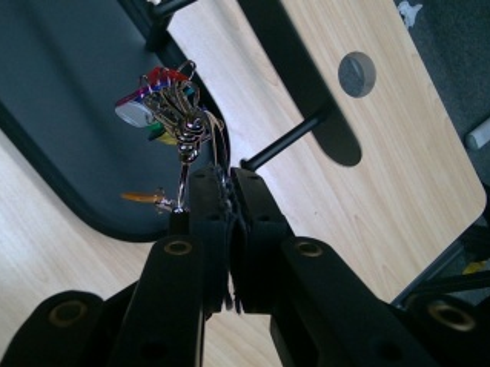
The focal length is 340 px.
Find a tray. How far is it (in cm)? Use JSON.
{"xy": [25, 76], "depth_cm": 27.8}
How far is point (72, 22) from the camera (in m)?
0.285
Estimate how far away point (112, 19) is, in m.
0.293
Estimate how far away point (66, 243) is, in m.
0.300
